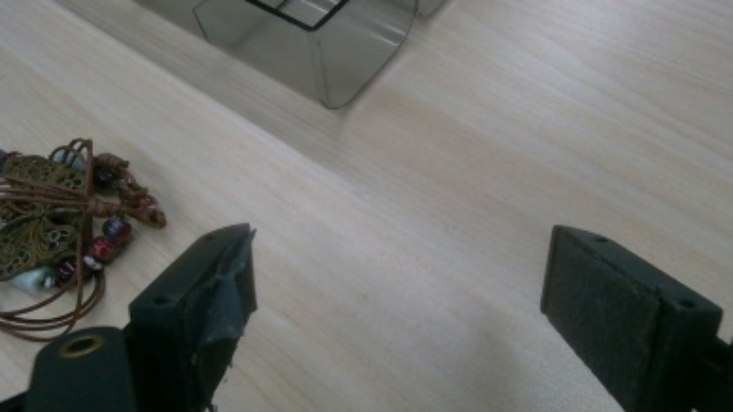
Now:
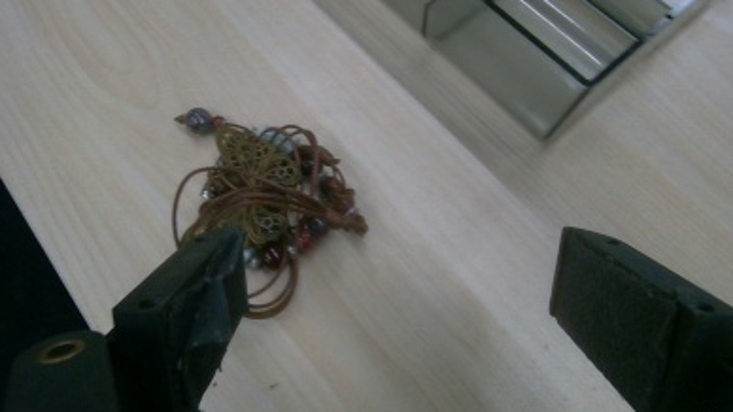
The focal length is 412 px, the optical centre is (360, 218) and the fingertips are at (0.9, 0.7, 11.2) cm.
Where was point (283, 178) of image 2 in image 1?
[70, 190]
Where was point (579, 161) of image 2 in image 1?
[375, 121]
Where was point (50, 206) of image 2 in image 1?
out of view
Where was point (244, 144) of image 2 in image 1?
[31, 168]
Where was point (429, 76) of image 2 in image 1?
[229, 79]
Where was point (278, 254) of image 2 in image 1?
[74, 266]
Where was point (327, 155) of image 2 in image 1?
[116, 160]
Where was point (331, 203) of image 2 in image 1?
[125, 204]
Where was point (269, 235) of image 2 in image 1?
[57, 248]
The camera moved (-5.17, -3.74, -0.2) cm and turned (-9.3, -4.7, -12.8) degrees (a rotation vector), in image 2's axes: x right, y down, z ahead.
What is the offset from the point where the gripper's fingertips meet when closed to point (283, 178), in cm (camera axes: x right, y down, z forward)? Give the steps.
In image 1: (70, 190)
Lens distortion: small
Corrected for the turn = (70, 190) rotated by (9.3, 4.7, 12.8) degrees = (129, 66)
Shift in x = 129 − 283 = -154 px
Pixels from centre = 129 − 360 = -231 px
Depth = (focal length × move right − pixels from centre × move ahead) / shift = (412 × (-5.17) − (-231) × (-0.2)) / (-154) = (-2130.04 − 46.2) / (-154) = -2176.24 / (-154) = 14.1 cm
Right of the camera = (x − centre x) × depth / focal length = (283 − 360) × 14.1 / 412 = -2.6 cm
Down from the camera = (y − centre y) × depth / focal length = (178 − 218) × 14.1 / 412 = -1.4 cm
Offset = (right, down, depth) − fingertips = (-2.6, -1.4, 14.1) − (0.9, 0.7, 11.2) = (-3.5, -2.1, 2.9) cm
Would the fingertips close on that exact spot? no
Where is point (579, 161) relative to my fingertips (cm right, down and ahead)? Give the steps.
In image 1: (375, 121)
Lens distortion: small
Corrected for the turn = (375, 121) rotated by (9.3, 4.7, 12.8) degrees = (441, 56)
Shift in x = 441 − 579 = -138 px
Pixels from centre = 441 − 360 = 81 px
Depth = (focal length × move right − pixels from centre × move ahead) / shift = (412 × (-5.17) − 81 × (-0.2)) / (-138) = (-2130.04 − (-16.2)) / (-138) = -2113.84 / (-138) = 15.3 cm
Right of the camera = (x − centre x) × depth / focal length = (579 − 360) × 15.3 / 412 = 8.1 cm
Down from the camera = (y − centre y) × depth / focal length = (161 − 218) × 15.3 / 412 = -2.1 cm
Offset = (right, down, depth) − fingertips = (8.1, -2.1, 15.3) − (0.9, 0.7, 11.2) = (7.2, -2.8, 4.1) cm
Would the fingertips close on that exact spot? no
